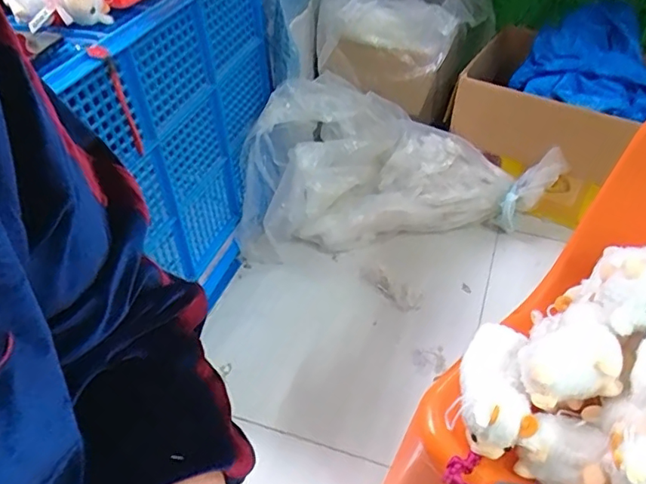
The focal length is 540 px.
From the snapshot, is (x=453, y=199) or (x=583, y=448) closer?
(x=583, y=448)

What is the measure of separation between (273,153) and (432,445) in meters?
0.66

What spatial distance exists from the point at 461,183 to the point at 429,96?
22.9cm

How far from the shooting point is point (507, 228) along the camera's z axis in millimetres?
1137

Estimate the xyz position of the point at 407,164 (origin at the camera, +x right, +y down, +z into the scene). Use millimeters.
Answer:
(169, -154, 1067)

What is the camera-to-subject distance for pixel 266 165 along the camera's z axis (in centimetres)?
103.9

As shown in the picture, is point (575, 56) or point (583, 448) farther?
point (575, 56)

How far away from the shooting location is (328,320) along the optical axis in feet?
3.44

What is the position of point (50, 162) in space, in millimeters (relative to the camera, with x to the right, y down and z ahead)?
(-133, -39, 276)

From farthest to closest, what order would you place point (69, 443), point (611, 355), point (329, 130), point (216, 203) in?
point (329, 130) → point (216, 203) → point (611, 355) → point (69, 443)

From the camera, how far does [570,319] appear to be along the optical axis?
49.2 cm

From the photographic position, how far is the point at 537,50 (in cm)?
115.4

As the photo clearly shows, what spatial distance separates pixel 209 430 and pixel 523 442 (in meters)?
0.27

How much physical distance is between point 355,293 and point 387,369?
16.3 centimetres

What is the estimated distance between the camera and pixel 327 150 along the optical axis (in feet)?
3.31

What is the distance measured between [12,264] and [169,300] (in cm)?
12.6

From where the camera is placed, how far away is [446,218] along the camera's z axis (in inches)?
45.39

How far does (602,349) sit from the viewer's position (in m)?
0.45

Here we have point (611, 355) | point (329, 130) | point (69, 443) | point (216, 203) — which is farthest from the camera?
point (329, 130)

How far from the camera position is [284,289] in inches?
42.83

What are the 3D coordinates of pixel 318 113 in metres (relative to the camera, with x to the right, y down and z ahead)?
(-0.009, -0.241, 1.015)

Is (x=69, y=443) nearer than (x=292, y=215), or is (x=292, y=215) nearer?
(x=69, y=443)

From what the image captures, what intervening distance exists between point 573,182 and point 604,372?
759mm
